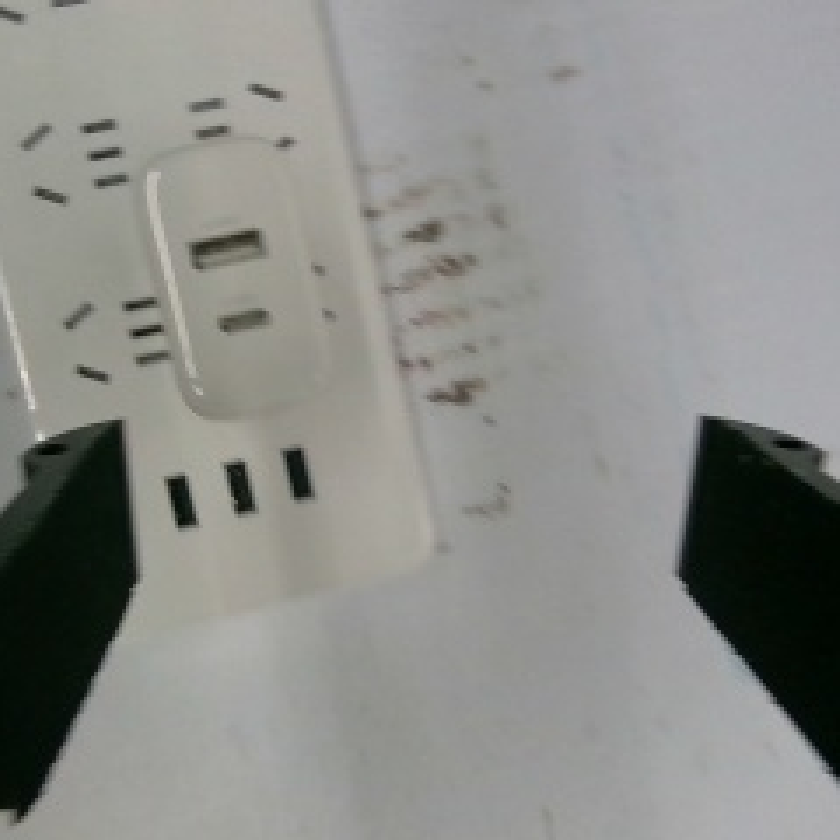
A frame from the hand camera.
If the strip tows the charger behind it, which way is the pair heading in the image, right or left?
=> Left.
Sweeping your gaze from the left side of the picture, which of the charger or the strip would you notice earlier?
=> The strip.
